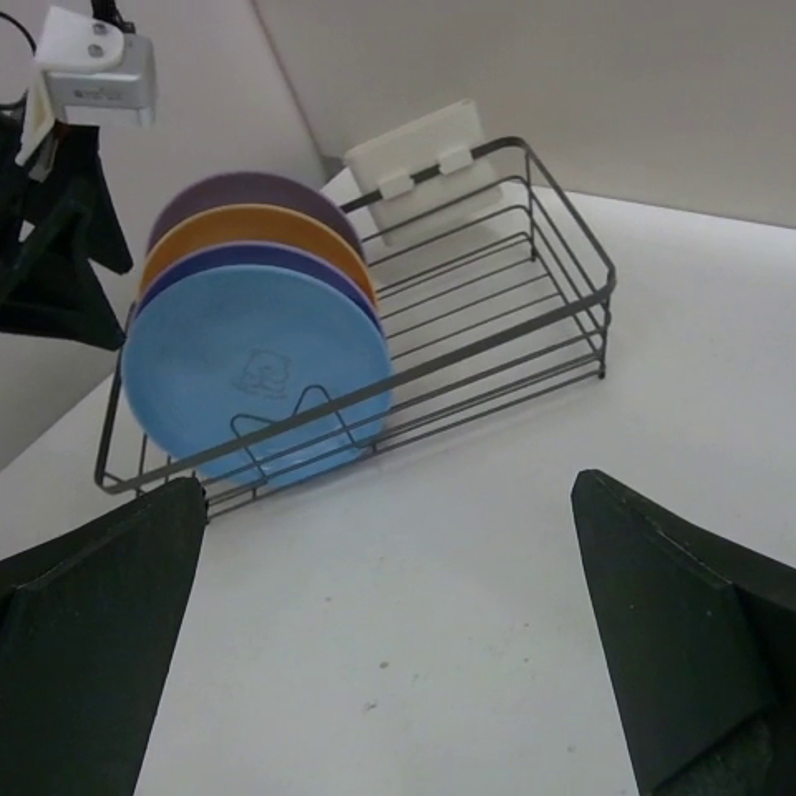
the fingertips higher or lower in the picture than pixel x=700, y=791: higher
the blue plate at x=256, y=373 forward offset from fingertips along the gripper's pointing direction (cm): 25.2
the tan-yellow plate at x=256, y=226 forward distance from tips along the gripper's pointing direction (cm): 33.1
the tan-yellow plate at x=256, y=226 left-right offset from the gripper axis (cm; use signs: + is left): 10.8
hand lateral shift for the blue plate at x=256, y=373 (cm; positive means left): 11.0
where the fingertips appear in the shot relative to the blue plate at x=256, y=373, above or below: below
